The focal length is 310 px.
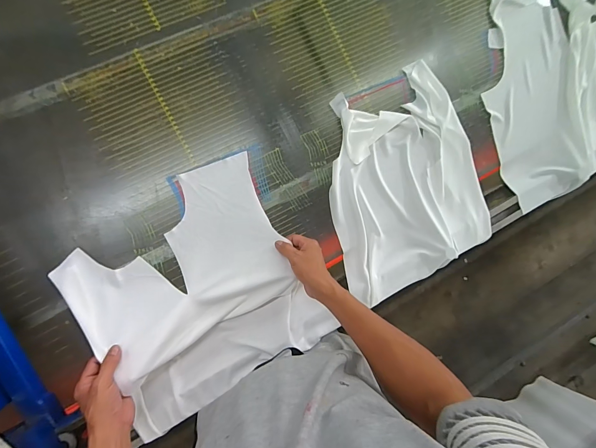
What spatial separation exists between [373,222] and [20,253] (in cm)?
67.8

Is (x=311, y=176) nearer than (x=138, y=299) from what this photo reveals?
No

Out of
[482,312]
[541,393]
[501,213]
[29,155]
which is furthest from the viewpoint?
[482,312]

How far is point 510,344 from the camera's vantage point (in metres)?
1.57

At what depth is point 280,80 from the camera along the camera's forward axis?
64.2 centimetres

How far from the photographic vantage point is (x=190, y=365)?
610 mm

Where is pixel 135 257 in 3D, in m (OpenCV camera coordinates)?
(-0.313, 0.064, 0.594)

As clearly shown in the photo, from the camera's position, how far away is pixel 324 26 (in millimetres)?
663

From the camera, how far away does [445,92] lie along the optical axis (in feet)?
2.30

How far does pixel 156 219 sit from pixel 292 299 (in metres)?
0.31

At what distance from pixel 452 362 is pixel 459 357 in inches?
1.90

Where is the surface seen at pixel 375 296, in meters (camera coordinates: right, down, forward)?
(0.162, 0.152, 0.650)

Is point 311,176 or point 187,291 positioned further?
point 311,176

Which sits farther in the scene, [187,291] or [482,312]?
[482,312]

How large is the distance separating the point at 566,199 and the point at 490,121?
4.318 ft

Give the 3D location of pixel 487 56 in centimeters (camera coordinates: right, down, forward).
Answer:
(45.2, -39.9, 73.7)

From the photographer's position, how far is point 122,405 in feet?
1.60

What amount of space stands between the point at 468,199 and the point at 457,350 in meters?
1.16

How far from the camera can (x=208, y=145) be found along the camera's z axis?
0.62 m

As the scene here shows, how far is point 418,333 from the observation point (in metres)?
1.53

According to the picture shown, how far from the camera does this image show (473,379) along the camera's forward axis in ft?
5.00

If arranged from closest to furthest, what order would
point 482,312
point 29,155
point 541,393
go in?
point 29,155 → point 541,393 → point 482,312

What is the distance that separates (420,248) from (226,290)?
1.370 ft
